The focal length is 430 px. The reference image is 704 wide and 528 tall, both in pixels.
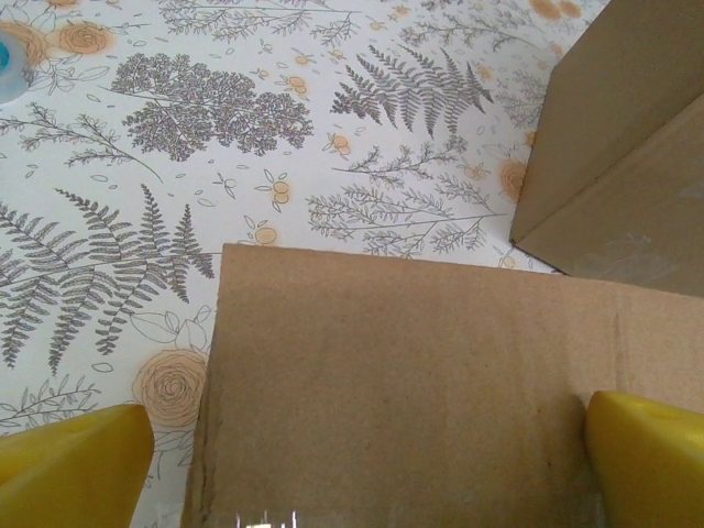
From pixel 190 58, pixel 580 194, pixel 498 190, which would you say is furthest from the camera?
pixel 498 190

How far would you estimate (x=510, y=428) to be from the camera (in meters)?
0.09

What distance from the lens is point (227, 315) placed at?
88 mm

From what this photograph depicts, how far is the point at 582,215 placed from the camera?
26.8 cm

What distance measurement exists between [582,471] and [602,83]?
0.29 meters

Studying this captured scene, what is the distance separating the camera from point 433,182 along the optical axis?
32.1 centimetres

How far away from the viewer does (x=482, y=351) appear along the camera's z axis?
0.315 feet

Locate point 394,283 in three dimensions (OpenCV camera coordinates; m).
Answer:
(0.009, 0.004, 0.097)

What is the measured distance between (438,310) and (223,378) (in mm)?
48

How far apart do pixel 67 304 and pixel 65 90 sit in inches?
5.55

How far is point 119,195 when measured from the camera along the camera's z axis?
0.807ft

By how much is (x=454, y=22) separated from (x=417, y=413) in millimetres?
430

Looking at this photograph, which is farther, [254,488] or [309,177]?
[309,177]

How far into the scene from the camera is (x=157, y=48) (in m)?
0.30

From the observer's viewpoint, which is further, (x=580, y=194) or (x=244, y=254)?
(x=580, y=194)

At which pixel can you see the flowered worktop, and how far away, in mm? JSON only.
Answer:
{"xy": [165, 220], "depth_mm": 248}

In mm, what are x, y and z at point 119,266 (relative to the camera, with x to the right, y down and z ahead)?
(-128, 1, 230)

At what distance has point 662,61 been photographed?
0.758 feet
